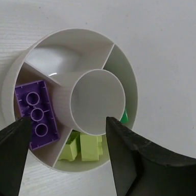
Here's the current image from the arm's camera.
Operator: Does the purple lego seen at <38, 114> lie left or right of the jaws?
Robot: left
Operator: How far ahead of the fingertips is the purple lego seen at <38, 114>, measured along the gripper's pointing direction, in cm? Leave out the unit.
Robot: 3.3
